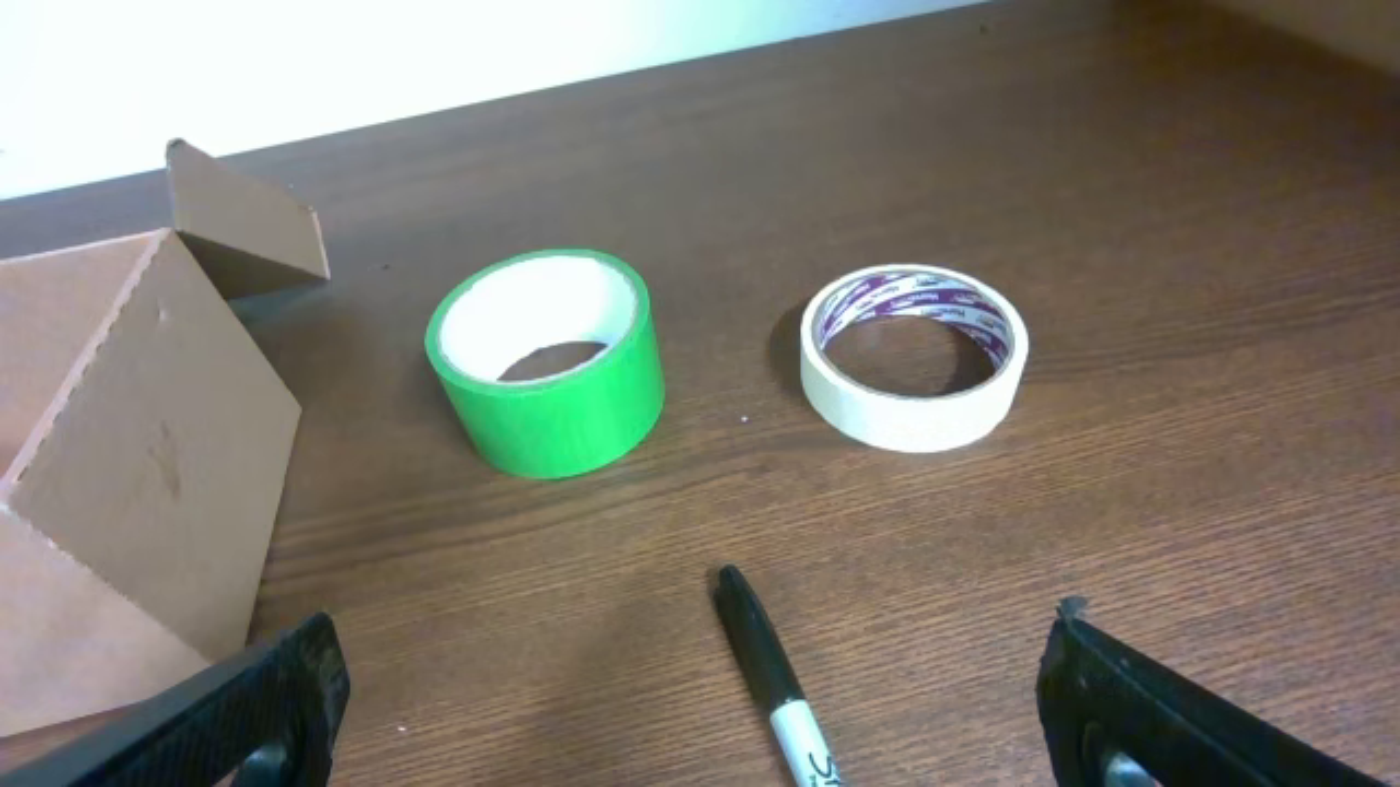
- farther of the black pen and the white tape roll: The white tape roll
- depth of the cardboard located at 147,405: 23.2 cm
- the white tape roll width across: 8.5 cm
